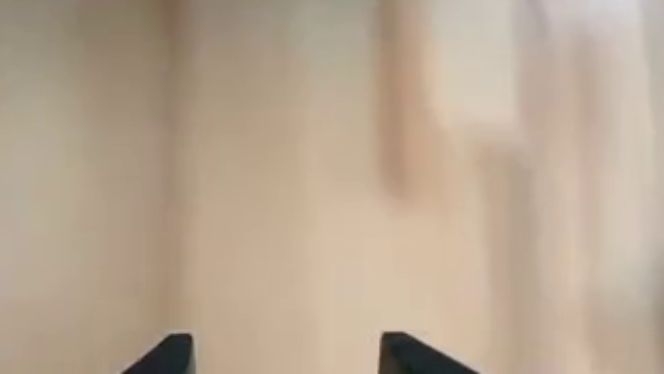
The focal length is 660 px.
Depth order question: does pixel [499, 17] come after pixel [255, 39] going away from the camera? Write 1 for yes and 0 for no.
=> 1
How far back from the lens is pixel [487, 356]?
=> 23.3 cm or so.
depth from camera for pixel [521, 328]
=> About 24.2 cm from the camera.
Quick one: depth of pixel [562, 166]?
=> I'd say 26.8 cm.
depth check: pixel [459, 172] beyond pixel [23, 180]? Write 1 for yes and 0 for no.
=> 1
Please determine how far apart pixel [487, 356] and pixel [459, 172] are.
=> 6.6 cm or so.
